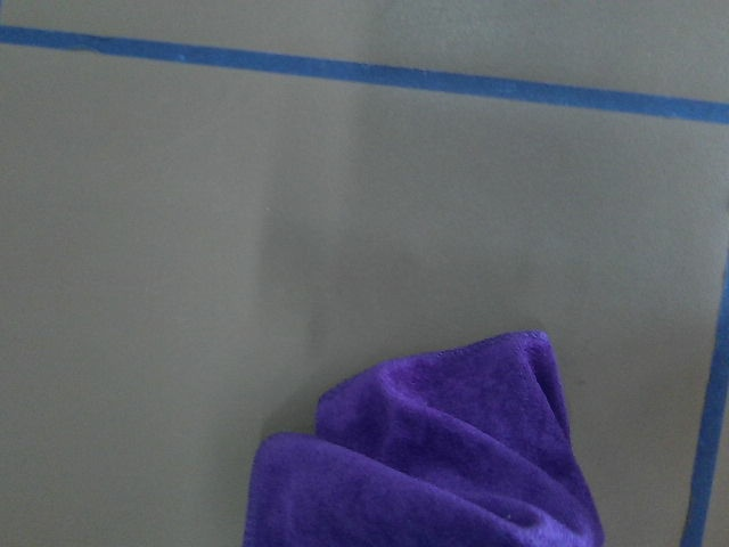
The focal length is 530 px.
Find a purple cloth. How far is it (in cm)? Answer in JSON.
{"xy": [439, 449], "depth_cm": 22.1}
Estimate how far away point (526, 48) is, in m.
0.257
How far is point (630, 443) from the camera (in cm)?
25.1
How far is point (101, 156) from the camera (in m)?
0.276
